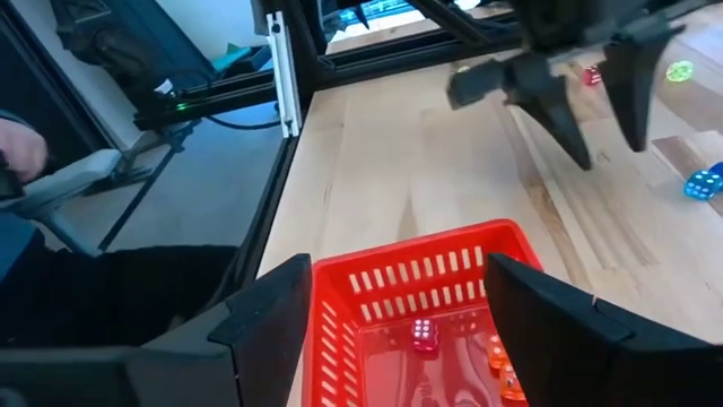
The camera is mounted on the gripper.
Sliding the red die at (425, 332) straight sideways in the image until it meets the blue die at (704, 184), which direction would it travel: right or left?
right
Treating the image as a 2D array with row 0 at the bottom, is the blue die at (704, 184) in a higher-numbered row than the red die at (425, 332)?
yes
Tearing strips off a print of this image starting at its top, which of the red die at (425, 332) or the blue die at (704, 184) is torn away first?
the blue die
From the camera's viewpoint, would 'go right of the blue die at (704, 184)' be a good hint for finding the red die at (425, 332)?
no
